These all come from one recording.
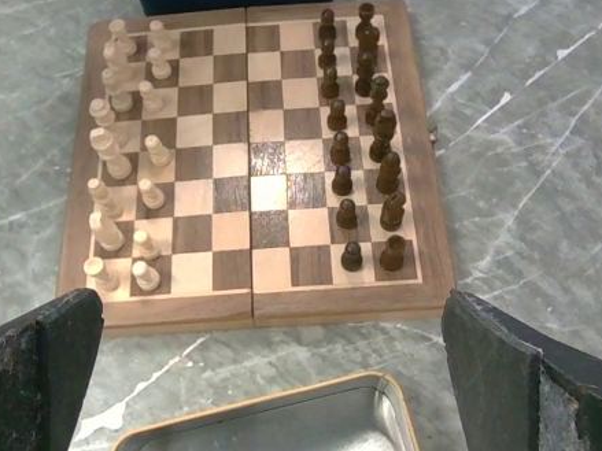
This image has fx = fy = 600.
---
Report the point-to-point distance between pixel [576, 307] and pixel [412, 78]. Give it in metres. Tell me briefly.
0.22 meters or so.
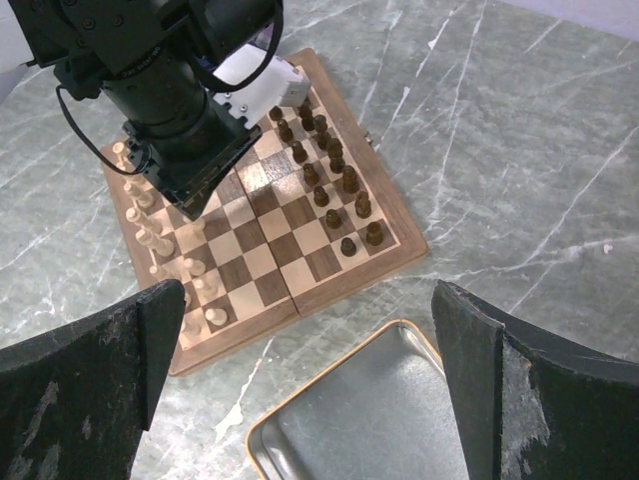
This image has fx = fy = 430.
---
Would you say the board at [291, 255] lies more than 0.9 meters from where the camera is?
Nope.
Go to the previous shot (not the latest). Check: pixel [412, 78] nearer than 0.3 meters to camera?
Nope.
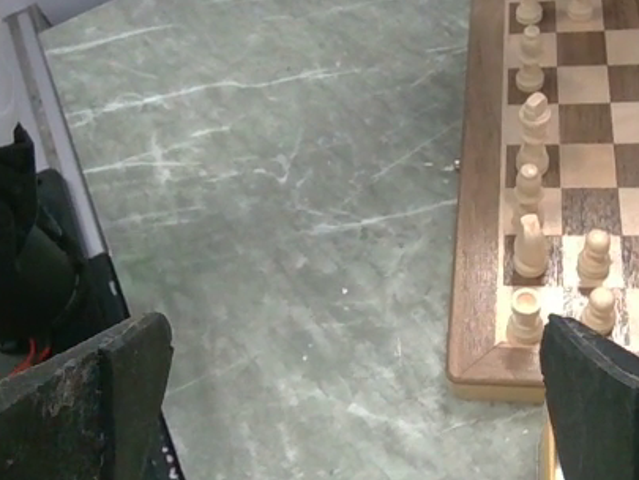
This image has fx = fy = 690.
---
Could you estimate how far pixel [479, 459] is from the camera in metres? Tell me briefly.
0.32 meters or so.
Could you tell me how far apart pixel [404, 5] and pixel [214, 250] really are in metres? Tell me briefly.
About 0.24 meters apart.
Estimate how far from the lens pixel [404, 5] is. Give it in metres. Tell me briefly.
Estimated at 0.51 meters.
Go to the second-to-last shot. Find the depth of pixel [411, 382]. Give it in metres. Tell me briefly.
About 0.41 meters.
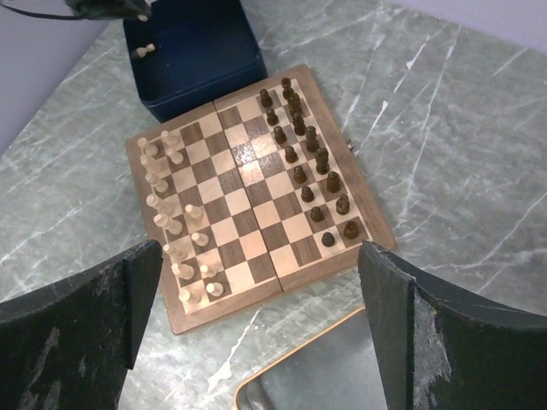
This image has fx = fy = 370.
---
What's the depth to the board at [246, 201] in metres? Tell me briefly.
It's about 0.48 meters away.
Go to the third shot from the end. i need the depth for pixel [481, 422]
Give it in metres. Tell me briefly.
0.10 meters or so.
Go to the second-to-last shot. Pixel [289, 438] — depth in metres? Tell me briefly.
Looks like 0.35 meters.
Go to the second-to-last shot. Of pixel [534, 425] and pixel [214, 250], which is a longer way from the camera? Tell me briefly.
Pixel [214, 250] is further away.
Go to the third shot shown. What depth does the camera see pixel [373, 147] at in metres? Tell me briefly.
Looks like 0.44 meters.
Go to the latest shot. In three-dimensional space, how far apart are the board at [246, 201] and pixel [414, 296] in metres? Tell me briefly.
~0.40 meters
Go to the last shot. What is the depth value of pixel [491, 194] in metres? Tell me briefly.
Approximately 0.45 meters.
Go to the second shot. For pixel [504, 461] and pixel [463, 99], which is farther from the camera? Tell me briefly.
Pixel [463, 99] is further away.
